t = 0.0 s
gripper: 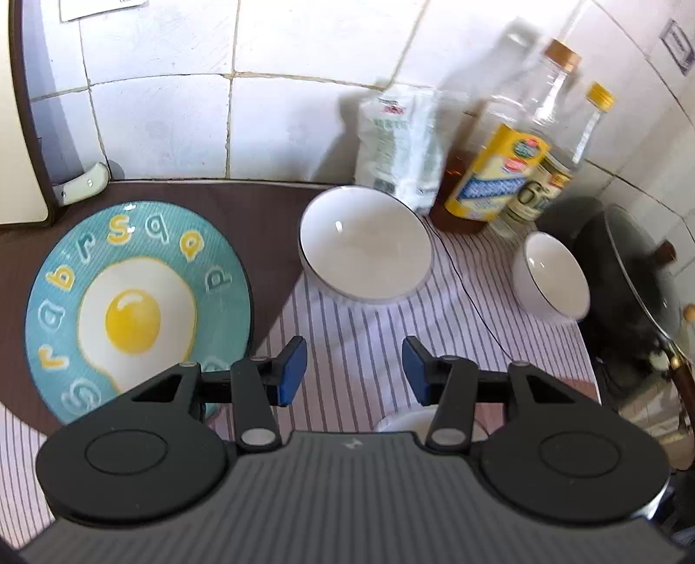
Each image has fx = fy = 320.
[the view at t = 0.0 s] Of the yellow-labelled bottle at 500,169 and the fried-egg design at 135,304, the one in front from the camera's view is the fried-egg design.
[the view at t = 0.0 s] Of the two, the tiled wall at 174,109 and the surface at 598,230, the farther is the surface at 598,230.
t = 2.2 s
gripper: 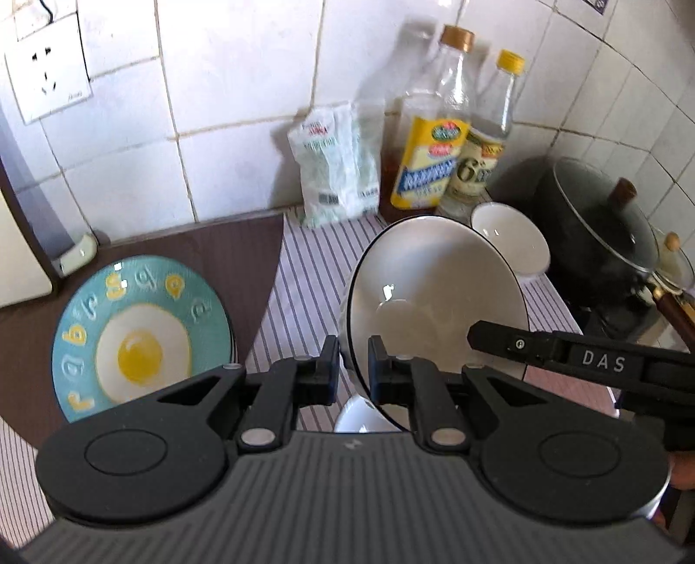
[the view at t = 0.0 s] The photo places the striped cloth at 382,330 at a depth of 11.3 in.
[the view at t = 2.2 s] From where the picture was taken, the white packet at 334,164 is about 13.1 in away.
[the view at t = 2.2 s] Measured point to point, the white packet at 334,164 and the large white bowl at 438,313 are 8.3 in apart.
